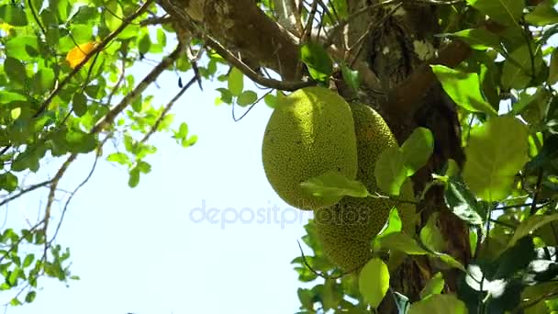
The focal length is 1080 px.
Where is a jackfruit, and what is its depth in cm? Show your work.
Pixel: (360, 212)
Endpoints: (345, 269), (380, 117)
Apparent span = sqrt((380 - 345)^2 + (269 - 117)^2) = 156 px
Real span ≈ 35.1 cm
Distance from the camera = focal length * real span / apparent span = 1080 * 35.1 / 156 = 243.0 cm
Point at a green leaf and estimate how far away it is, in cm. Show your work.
Pixel: (496, 157)
Endpoints: (480, 197), (510, 117)
Apparent span = sqrt((510 - 480)^2 + (197 - 117)^2) = 85 px
Real span ≈ 14.1 cm
Distance from the camera = focal length * real span / apparent span = 1080 * 14.1 / 85 = 179.2 cm
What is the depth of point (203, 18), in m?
2.733
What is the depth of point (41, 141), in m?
2.477
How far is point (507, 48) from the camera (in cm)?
210.2
